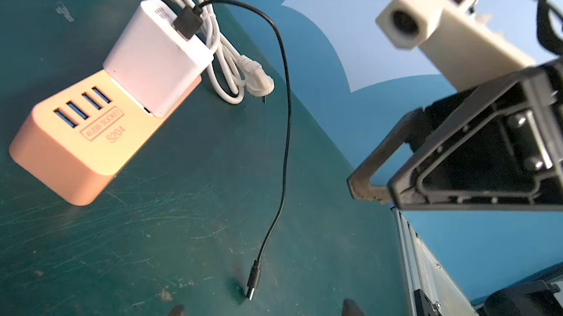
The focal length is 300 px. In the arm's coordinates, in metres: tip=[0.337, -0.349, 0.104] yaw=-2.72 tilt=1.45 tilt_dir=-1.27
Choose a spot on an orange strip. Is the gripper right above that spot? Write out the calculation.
Orange strip: at (82, 143)
Going straight down, the gripper lands: below the image
Offset right in the image ≈ -0.068 m
Offset up in the image ≈ 0.072 m
Image right, in the arm's axes = (cos(yaw), sin(yaw)) = (cos(-2.72), sin(-2.72)) = (-0.912, -0.409)
Image up, in the arm's axes = (-sin(yaw), cos(yaw)) = (0.409, -0.912)
Move = offset right * image right + offset up * image up = -0.068 * (-0.912, -0.409) + 0.072 * (0.409, -0.912) = (0.091, -0.038) m
New position = tip + move = (0.337, -0.349) + (0.091, -0.038) = (0.428, -0.387) m
Distance to move = sqrt(0.091^2 + (-0.038)^2) = 0.099 m
Lined up (within 0.02 m)? 0.099 >= 0.02, so no
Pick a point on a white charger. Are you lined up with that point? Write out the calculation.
White charger: at (156, 58)
Going straight down, the gripper lands: below the image
Offset right in the image ≈ -0.063 m
Offset up in the image ≈ 0.127 m
Image right, in the arm's axes = (cos(yaw), sin(yaw)) = (cos(-2.72), sin(-2.72)) = (-0.912, -0.409)
Image up, in the arm's axes = (-sin(yaw), cos(yaw)) = (0.409, -0.912)
Move = offset right * image right + offset up * image up = -0.063 * (-0.912, -0.409) + 0.127 * (0.409, -0.912) = (0.109, -0.090) m
New position = tip + move = (0.337, -0.349) + (0.109, -0.090) = (0.446, -0.439) m
Distance to move = sqrt(0.109^2 + (-0.090)^2) = 0.141 m
Lined up (within 0.02 m)? 0.141 >= 0.02, so no
